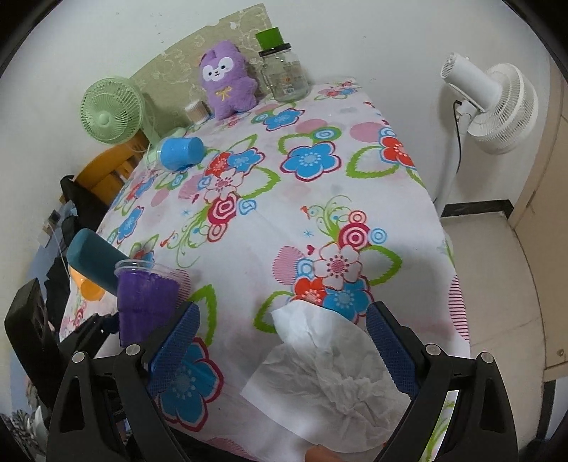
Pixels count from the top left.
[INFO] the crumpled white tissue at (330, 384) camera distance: 12.2 centimetres.
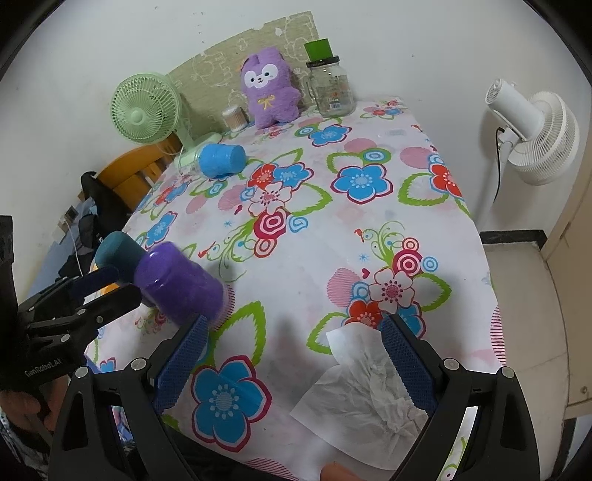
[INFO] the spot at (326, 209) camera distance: 26.3 centimetres.
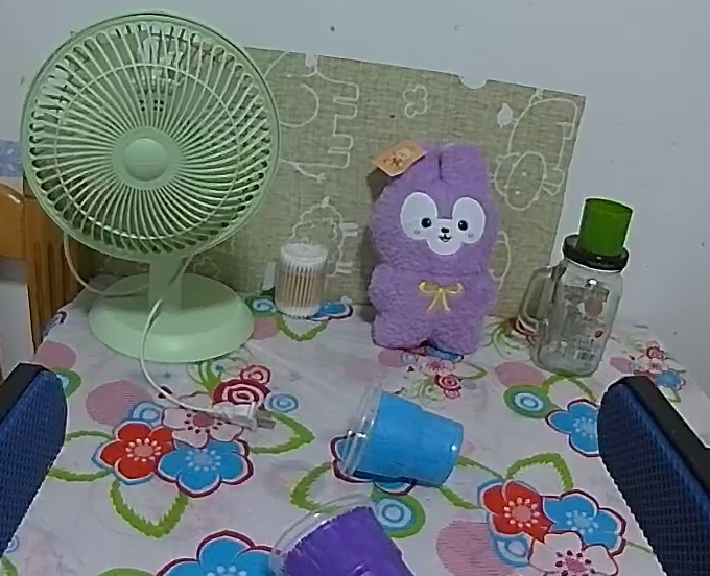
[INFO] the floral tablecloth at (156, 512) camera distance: 42.3 centimetres.
